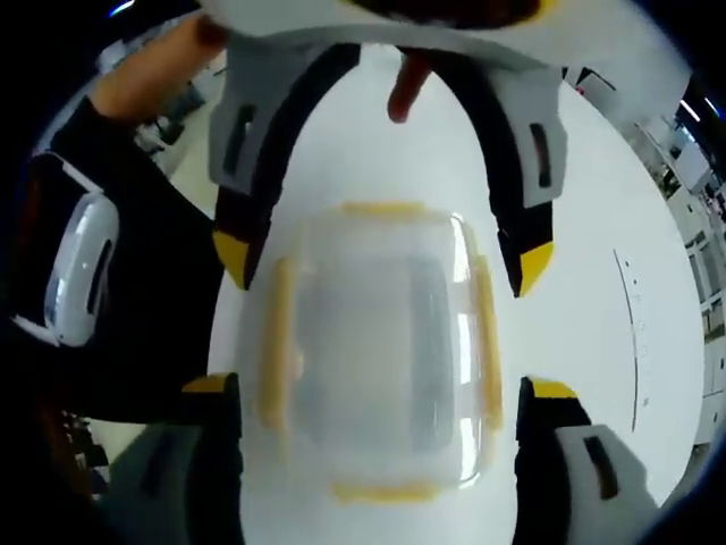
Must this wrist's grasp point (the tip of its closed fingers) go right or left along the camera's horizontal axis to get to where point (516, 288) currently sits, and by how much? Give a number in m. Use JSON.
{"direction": "right", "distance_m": 0.075}

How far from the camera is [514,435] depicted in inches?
6.58

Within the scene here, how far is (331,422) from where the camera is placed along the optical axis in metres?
0.187

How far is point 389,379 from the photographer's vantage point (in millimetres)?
202

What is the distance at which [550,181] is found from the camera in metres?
0.073

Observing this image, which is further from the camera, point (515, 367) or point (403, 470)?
point (515, 367)

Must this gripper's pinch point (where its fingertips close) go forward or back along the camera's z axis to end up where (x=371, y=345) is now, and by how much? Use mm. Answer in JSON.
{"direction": "forward", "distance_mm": 88}

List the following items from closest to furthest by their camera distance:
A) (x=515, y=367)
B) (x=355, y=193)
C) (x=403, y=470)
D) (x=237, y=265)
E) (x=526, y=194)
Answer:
(x=526, y=194) < (x=237, y=265) < (x=403, y=470) < (x=515, y=367) < (x=355, y=193)

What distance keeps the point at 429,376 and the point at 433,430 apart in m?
0.054

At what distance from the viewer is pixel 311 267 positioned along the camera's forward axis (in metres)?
0.251

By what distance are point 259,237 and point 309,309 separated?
5.48 inches

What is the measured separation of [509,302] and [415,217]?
0.143 metres

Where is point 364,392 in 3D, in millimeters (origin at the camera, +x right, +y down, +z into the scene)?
(-10, 105, 198)

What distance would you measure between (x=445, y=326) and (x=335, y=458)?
0.544 feet

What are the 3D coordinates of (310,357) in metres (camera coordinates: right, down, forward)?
(-0.062, 0.077, 0.213)

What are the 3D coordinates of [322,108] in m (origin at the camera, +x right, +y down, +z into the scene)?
(-0.108, -0.345, 0.396)

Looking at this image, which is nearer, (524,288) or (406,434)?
(524,288)

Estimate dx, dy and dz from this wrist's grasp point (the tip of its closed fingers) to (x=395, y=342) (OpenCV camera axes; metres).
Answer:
(0.007, 0.006, 0.088)

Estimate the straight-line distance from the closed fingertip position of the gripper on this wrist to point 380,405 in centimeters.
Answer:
8.9

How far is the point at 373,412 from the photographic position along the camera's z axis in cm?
19.0

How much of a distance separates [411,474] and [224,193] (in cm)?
25.1

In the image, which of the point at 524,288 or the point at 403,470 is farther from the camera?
the point at 403,470

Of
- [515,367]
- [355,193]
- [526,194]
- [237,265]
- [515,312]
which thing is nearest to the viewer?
[526,194]

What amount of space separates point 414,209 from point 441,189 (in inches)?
2.08

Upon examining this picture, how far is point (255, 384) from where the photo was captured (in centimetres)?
20.2

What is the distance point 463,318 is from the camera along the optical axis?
8.69 inches

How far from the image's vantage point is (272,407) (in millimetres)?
193
